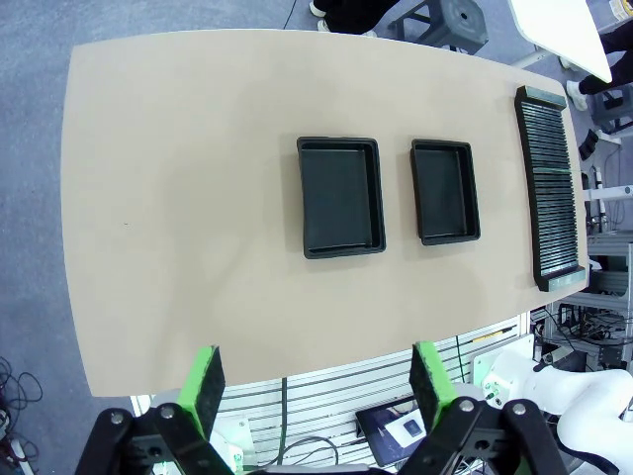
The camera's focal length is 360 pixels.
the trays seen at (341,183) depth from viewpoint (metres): 0.589
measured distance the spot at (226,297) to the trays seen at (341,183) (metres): 0.263
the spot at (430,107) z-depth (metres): 0.642
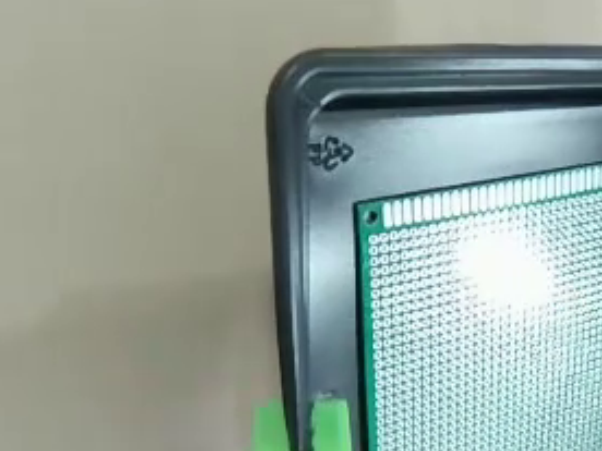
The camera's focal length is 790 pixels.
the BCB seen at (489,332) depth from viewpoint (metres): 0.188
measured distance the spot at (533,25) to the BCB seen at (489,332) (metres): 0.122
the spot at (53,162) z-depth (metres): 0.205
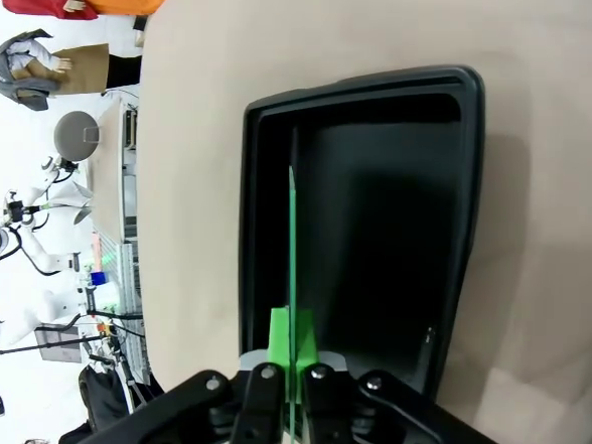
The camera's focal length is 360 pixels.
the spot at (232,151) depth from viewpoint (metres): 0.280
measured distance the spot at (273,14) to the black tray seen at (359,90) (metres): 0.134
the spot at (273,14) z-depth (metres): 0.227
